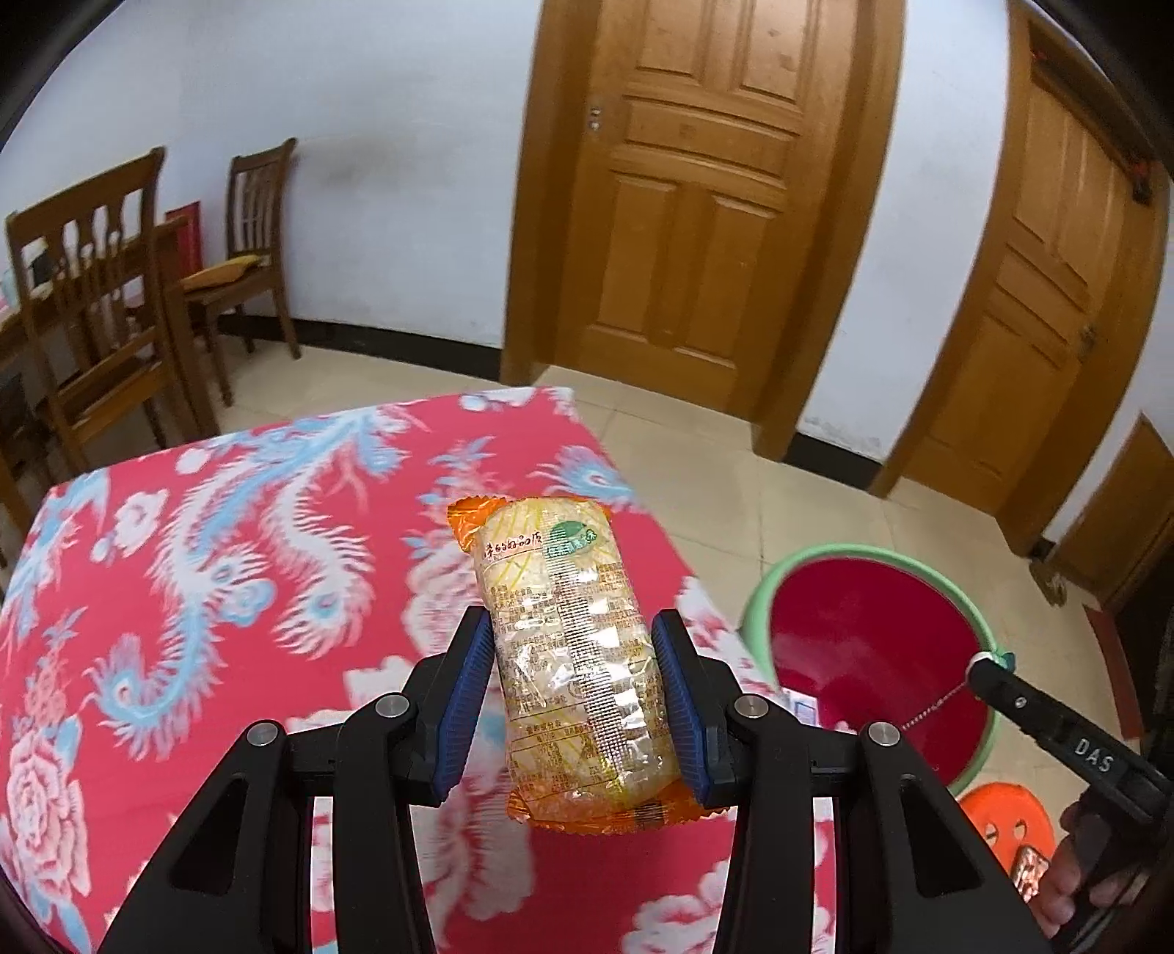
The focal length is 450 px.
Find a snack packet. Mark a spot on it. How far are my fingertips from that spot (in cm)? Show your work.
Where the fingertips would meet: at (576, 619), depth ~ 13.1 cm
Snack packet: at (588, 743), depth ~ 9.3 cm
Forward = object depth - fingertip depth = 9.3 - 13.1 = -3.8 cm
Right of the fingertips ~ 0.3 cm
Down from the fingertips ~ 2.1 cm
Straight-line distance = sqrt(forward**2 + right**2 + down**2) = sqrt((-3.8)**2 + 0.3**2 + 2.1**2) = 4.4 cm
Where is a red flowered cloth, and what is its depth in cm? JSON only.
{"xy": [197, 591], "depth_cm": 20.5}
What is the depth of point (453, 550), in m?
0.27
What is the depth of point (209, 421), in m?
1.09
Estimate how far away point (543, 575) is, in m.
0.12
